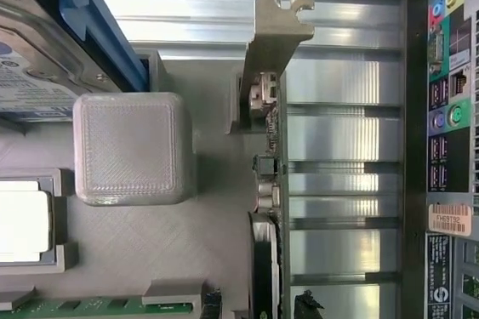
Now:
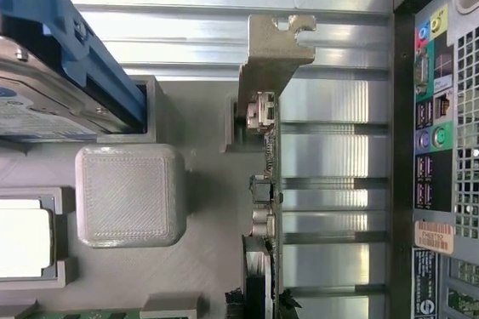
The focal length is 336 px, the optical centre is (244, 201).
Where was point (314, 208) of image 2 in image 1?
[323, 193]
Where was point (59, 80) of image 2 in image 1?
[57, 31]
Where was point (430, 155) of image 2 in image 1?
[444, 135]
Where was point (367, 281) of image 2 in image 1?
[377, 269]
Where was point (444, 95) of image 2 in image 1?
[461, 72]
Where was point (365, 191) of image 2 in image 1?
[376, 176]
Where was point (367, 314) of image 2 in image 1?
[377, 303]
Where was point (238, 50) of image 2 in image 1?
[244, 29]
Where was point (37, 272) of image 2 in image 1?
[35, 257]
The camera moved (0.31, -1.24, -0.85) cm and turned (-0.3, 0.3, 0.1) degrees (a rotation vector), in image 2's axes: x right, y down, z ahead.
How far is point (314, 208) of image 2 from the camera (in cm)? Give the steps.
Same point in image 1: (323, 193)
Lens distortion: small
With the camera's turn undone = (323, 193) rotated by (0.3, -0.3, -0.1) degrees = (321, 191)
Shift in y = 191 − 208 = -17 px
Pixels from centre = 191 − 201 = -10 px
Depth = (focal length × move down − pixels from centre × move ahead) ÷ shift = (336 × (-1.24) − (-10) × (-0.85)) ÷ (-17) = (-416.64 − 8.5) ÷ (-17) = -425.14 ÷ (-17) = 25.0 cm
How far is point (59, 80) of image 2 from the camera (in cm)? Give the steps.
Same point in image 1: (57, 31)
Lens distortion: small
With the camera's turn undone = (57, 31) rotated by (0.3, -0.3, -0.1) degrees = (54, 29)
Shift in y = 29 − 80 = -51 px
Pixels from centre = 29 − 201 = -172 px
Depth = (focal length × move down − pixels from centre × move ahead) ÷ shift = (336 × (-1.24) − (-172) × (-0.85)) ÷ (-51) = (-416.64 − 146.2) ÷ (-51) = -562.84 ÷ (-51) = 11.0 cm
